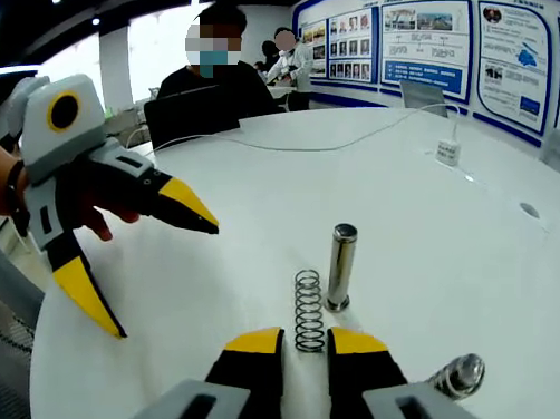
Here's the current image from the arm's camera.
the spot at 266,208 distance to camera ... 23.2 centimetres
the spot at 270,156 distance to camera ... 35.9 centimetres
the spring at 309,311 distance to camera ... 12.8 centimetres
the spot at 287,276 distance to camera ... 15.7 centimetres
